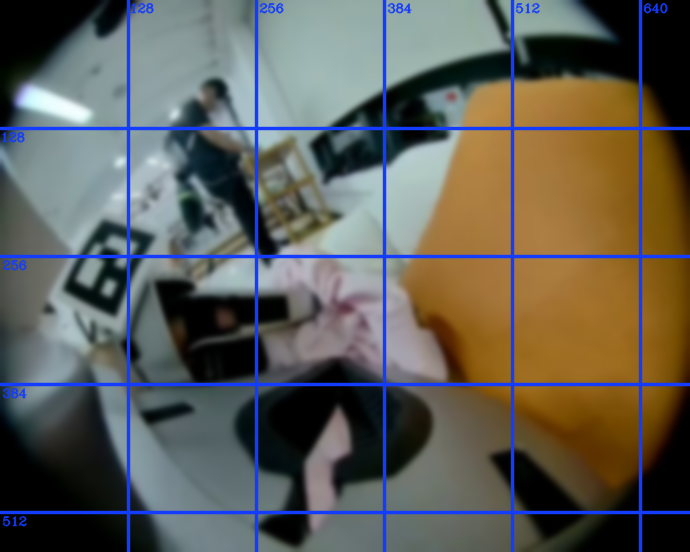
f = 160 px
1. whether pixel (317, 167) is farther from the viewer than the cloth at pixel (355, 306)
yes
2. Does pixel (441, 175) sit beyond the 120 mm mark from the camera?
yes
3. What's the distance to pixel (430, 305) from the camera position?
228 mm, roughly.
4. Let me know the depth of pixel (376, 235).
The depth is 351 mm.
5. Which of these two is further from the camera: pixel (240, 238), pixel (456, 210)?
That would be pixel (240, 238).
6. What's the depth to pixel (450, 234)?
It's about 192 mm away.
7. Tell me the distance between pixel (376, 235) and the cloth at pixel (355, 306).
Around 256 mm, point to point.
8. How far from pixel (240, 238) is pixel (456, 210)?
That's roughly 2654 mm.
